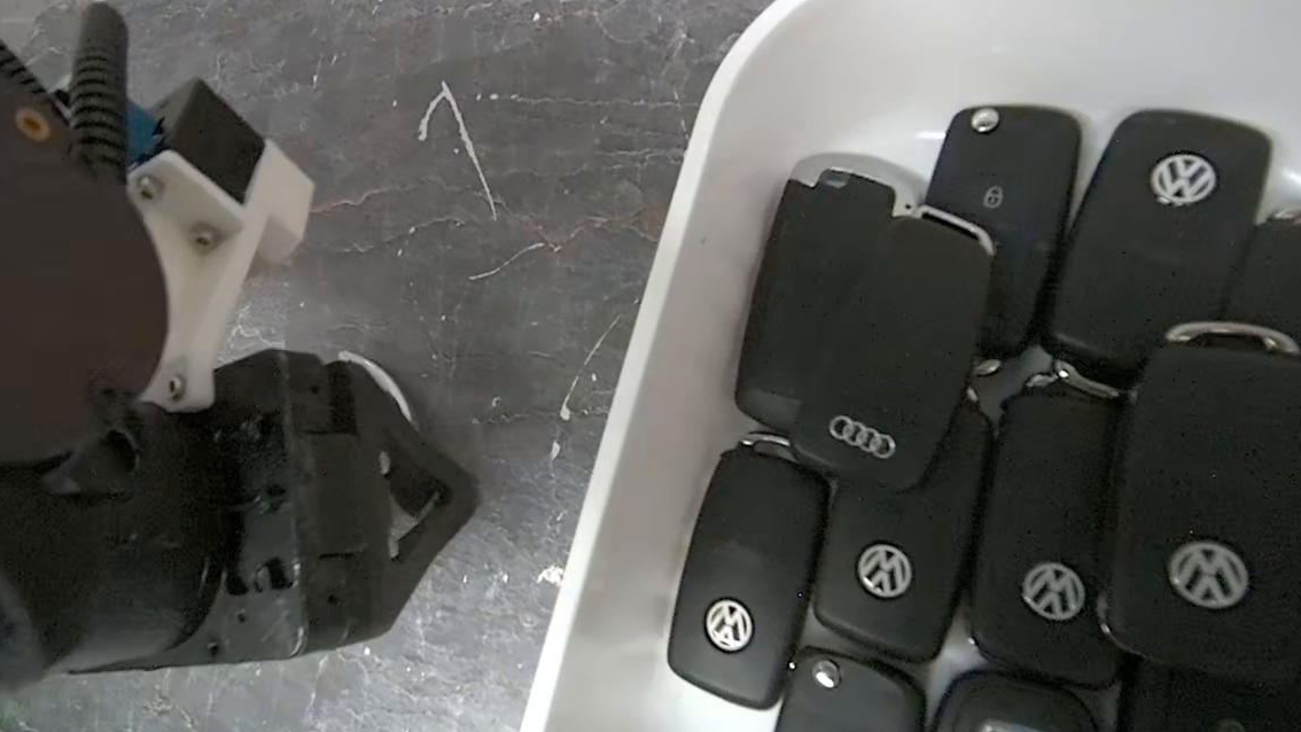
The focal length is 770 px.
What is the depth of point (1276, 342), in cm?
16.3
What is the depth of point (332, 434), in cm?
18.8
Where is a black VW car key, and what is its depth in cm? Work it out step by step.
Location: (748, 566)
Edge pixels: (688, 551), (808, 584)
Apparent span = √((808 - 688)² + (584 - 551)²) = 124 px
Real span ≈ 3.2 cm
Depth = focal length · real span / apparent span = 770 · 3.2 / 124 = 19.9 cm
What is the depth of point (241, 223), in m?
0.21
